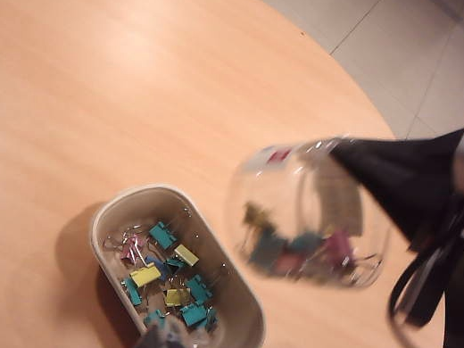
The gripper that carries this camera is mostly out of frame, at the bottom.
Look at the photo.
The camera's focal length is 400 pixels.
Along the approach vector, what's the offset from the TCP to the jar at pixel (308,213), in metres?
0.164 metres.

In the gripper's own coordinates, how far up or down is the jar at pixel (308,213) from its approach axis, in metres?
Down 0.077 metres.

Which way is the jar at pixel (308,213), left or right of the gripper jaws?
Right.

